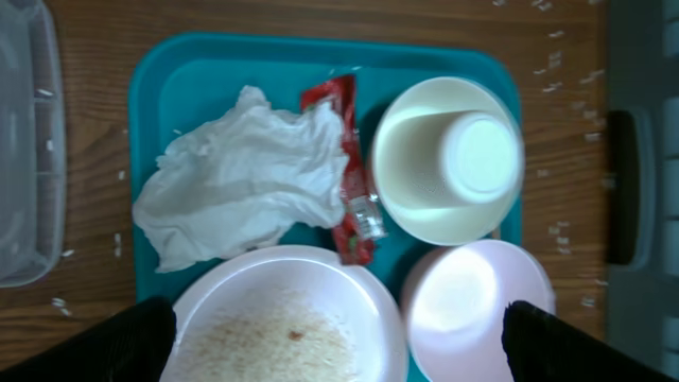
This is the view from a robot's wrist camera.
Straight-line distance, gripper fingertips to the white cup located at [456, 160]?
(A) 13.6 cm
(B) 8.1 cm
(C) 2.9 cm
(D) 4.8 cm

A

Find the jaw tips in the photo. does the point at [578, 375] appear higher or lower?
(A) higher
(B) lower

B

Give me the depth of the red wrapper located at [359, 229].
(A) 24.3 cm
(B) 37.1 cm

A

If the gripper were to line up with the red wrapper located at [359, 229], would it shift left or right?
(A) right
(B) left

A

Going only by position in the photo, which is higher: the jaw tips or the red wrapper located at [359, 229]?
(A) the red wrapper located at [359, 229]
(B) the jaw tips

A

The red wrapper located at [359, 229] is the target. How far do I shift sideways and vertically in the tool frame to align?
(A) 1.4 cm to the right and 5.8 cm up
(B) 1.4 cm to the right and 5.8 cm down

B

